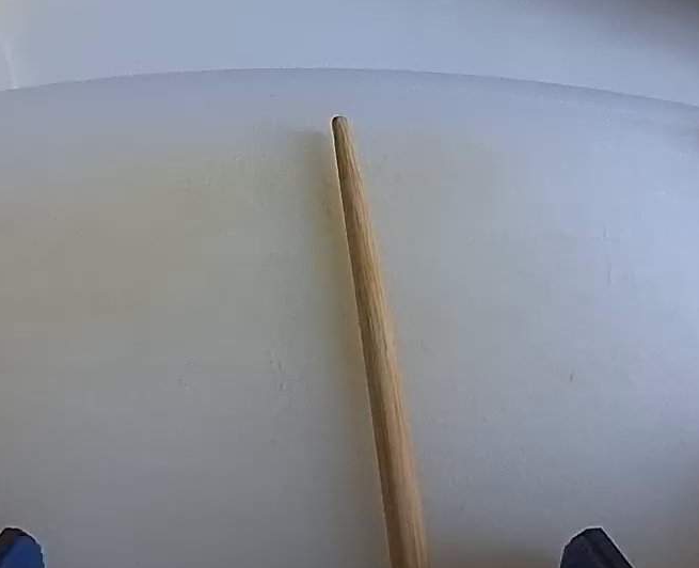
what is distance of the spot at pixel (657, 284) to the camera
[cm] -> 16.0cm
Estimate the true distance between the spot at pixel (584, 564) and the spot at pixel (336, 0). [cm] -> 23.6cm
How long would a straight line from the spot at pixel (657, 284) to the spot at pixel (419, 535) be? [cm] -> 9.4cm
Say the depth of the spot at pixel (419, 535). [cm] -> 11.6cm
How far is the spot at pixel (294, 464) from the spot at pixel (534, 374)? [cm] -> 5.7cm
